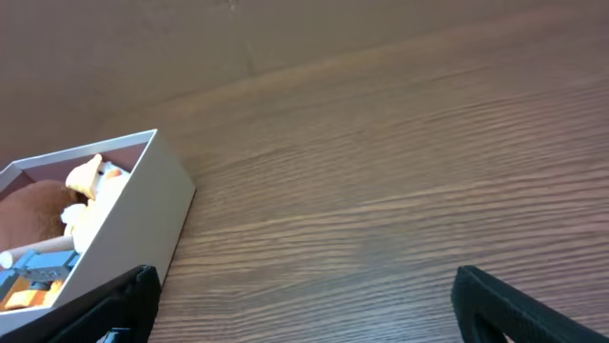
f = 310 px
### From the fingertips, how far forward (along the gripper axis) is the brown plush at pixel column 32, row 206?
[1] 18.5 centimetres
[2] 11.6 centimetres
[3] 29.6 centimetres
1

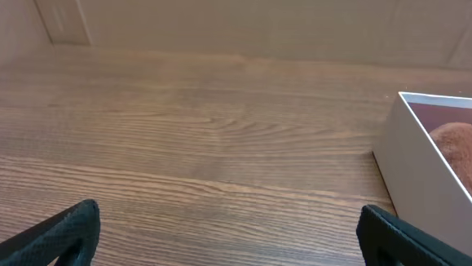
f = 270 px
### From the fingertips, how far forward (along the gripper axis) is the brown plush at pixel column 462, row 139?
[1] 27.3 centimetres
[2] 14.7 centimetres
2

